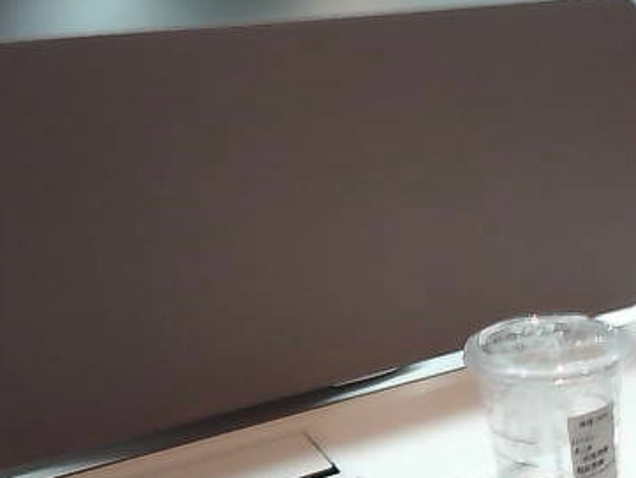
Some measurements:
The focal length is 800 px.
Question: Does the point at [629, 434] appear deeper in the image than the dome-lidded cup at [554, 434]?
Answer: yes

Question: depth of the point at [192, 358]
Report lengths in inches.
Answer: Approximately 28.6 in.

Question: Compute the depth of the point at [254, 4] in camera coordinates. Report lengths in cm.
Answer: I'd say 440.6 cm.

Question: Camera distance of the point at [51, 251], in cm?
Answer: It's about 67.9 cm away.

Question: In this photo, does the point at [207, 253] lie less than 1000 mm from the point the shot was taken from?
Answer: yes

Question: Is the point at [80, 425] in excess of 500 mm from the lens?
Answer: yes

